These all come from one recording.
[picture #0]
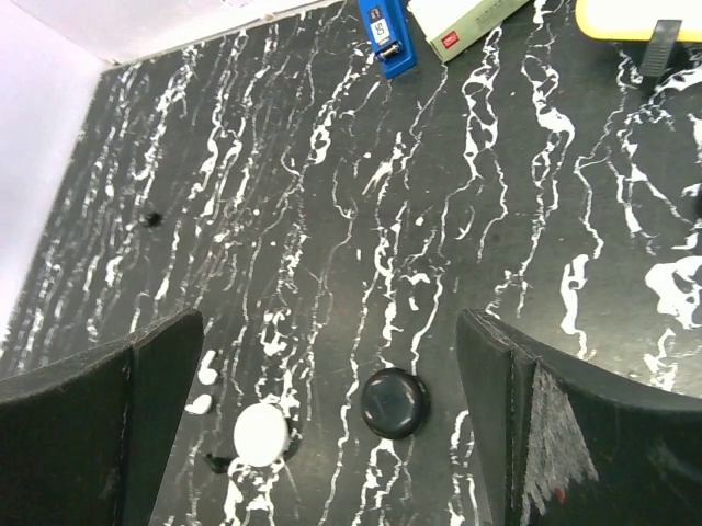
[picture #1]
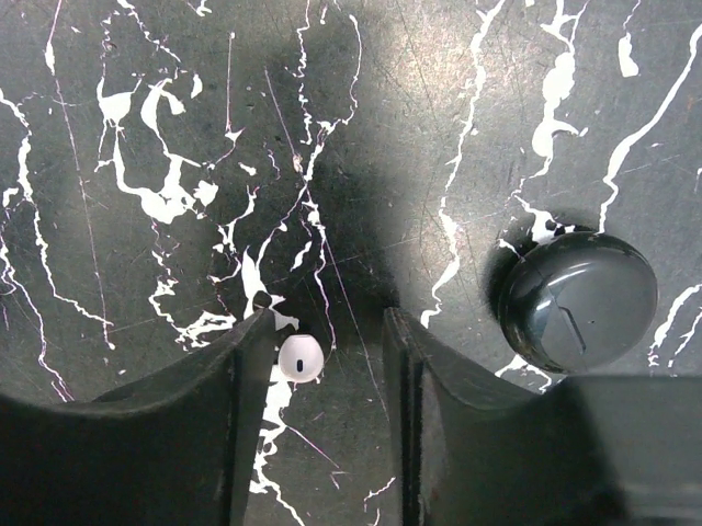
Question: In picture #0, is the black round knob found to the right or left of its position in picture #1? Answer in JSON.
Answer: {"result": "left"}

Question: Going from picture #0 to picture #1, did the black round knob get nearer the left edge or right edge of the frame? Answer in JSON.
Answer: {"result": "right edge"}

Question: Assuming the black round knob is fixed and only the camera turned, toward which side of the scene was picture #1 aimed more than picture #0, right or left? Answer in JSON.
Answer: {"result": "left"}

